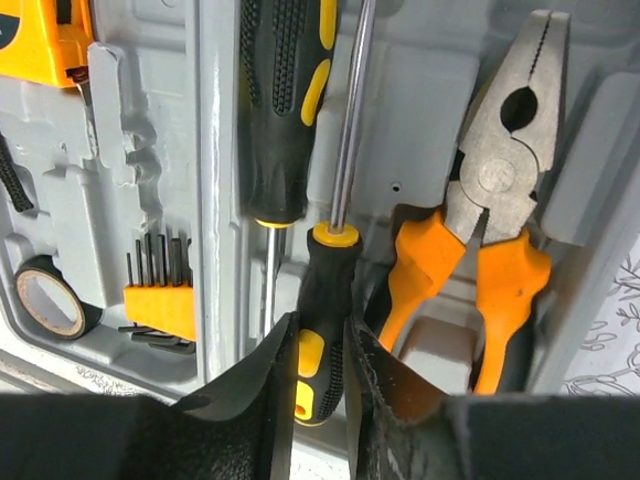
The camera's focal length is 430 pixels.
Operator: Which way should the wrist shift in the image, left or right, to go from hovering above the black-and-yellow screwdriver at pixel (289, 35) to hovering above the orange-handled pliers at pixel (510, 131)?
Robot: Right.
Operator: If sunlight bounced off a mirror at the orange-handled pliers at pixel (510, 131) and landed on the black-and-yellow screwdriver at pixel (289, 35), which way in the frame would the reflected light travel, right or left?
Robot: Left.
